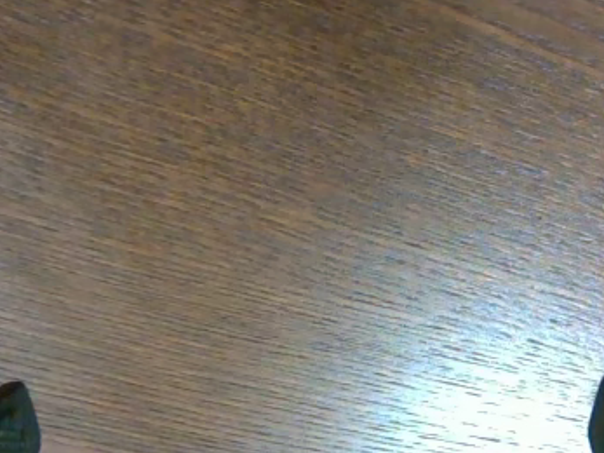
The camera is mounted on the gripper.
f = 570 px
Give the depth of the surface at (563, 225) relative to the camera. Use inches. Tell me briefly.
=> The surface at (563, 225) appears at a camera distance of 5.5 in.
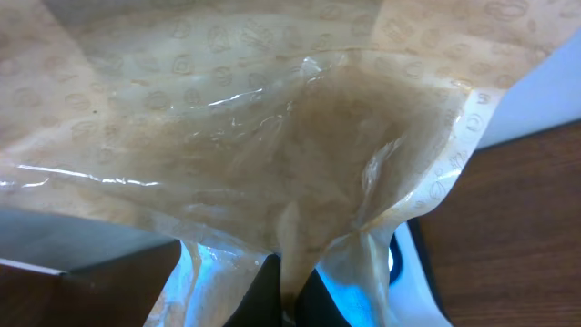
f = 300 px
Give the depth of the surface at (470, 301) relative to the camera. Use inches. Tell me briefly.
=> The surface at (470, 301) appears at a camera distance of 7.9 in.
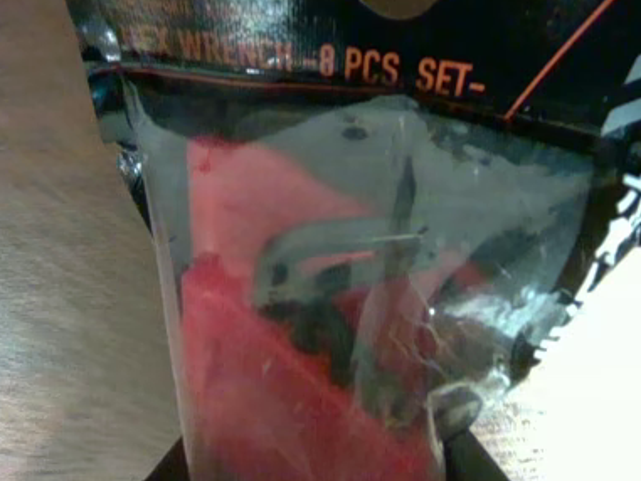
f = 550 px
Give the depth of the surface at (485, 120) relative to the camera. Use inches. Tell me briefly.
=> The surface at (485, 120) appears at a camera distance of 3.0 in.
